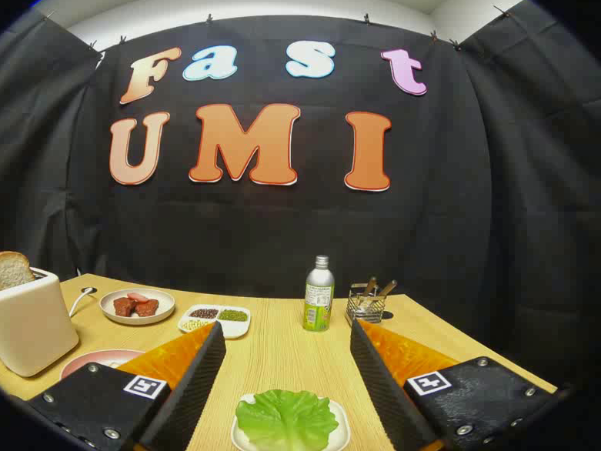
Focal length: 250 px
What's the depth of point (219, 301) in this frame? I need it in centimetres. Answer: Around 70.1 centimetres.
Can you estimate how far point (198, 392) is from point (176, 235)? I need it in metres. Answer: Around 0.863 metres.
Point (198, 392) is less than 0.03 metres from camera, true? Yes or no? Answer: No.
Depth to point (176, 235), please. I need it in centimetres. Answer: Around 84.0 centimetres.
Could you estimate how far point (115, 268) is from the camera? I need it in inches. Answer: Around 34.2 inches.
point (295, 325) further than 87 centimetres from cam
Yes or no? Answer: No.
